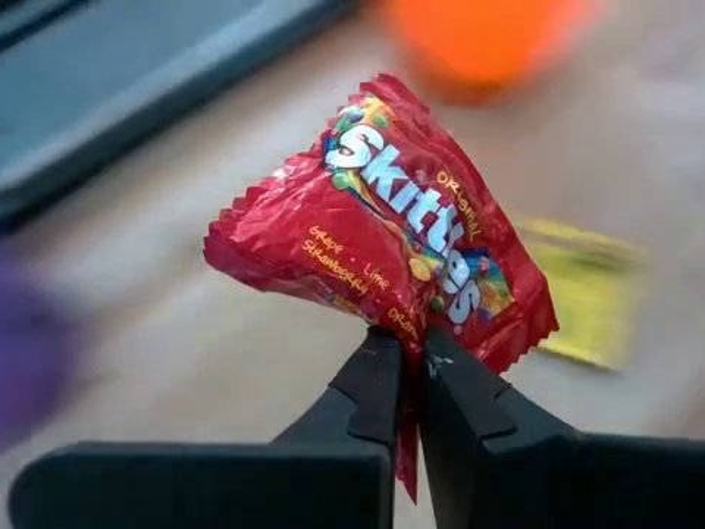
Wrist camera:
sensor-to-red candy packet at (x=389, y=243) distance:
10 cm
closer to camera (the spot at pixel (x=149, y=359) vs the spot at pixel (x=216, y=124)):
The spot at pixel (x=149, y=359)
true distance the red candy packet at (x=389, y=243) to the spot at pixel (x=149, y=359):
22 cm
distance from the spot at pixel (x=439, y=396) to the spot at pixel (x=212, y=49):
32 cm
